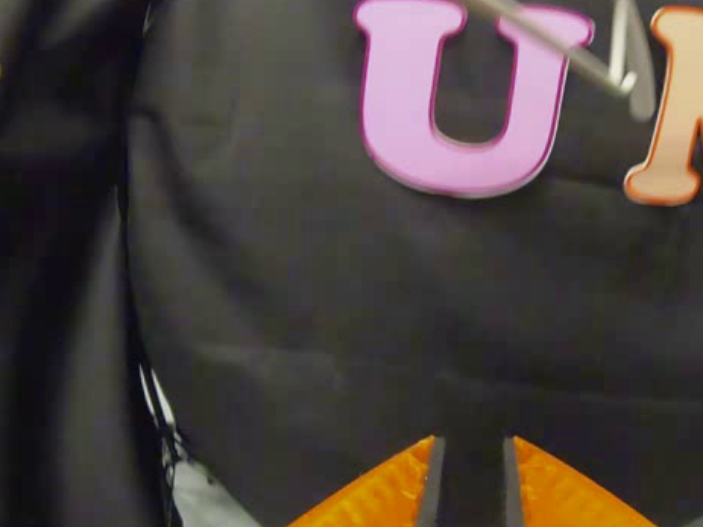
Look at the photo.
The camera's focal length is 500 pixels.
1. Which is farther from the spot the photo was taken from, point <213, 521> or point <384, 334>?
point <213, 521>
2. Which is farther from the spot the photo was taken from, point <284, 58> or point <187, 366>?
point <187, 366>
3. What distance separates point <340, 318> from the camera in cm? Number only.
68.7
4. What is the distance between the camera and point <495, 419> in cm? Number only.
67.2
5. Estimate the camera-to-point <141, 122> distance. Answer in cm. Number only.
69.1
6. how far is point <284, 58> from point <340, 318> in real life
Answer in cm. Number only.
41.3
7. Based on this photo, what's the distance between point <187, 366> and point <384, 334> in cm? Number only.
35.9
